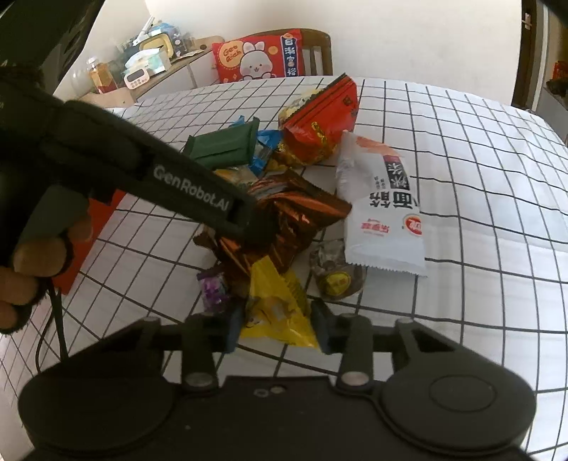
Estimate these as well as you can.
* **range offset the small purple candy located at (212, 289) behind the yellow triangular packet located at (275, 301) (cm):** 5.8
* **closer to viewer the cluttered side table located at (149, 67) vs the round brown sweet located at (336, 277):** round brown sweet
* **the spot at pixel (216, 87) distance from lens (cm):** 49.2
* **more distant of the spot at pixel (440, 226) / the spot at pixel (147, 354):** spot at pixel (440, 226)
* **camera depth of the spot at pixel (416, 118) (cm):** 29.1
